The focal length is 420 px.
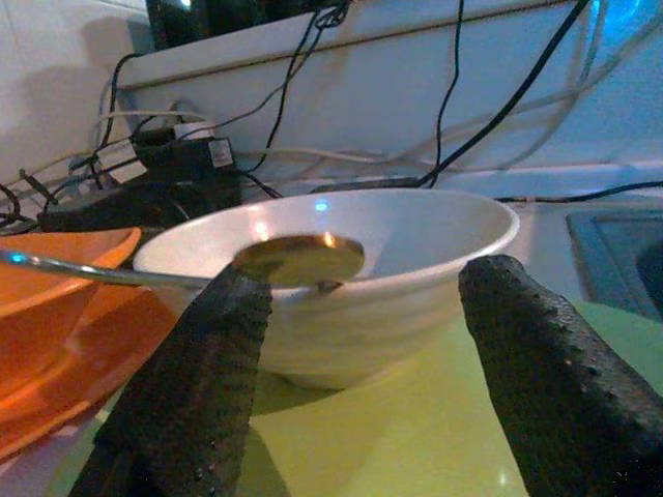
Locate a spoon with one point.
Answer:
(295, 259)

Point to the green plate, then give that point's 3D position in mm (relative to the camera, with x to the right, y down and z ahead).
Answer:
(414,414), at (30, 62, 154)

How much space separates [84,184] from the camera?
2.006 feet

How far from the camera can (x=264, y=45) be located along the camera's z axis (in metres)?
0.524

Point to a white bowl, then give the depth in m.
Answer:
[357, 321], 0.119 m

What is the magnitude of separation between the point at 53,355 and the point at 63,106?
51.9 cm

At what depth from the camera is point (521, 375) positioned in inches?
2.90

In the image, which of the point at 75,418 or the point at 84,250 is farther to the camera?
the point at 84,250

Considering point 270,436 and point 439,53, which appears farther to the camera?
point 439,53

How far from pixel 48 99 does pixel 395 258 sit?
23.51 inches

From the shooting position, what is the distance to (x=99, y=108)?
0.646 metres

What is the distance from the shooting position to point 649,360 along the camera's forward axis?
0.518 feet

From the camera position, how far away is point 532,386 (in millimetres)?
70

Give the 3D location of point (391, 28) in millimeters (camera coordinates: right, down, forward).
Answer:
(62, -238, 452)

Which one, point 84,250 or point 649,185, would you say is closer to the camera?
point 84,250

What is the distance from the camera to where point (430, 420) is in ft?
0.492

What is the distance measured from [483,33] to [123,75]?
53.4cm

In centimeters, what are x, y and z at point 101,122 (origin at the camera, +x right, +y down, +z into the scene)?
(-35.1, -18.8, 62.7)

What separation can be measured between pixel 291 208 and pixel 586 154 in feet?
1.130

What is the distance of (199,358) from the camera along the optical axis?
0.067 m
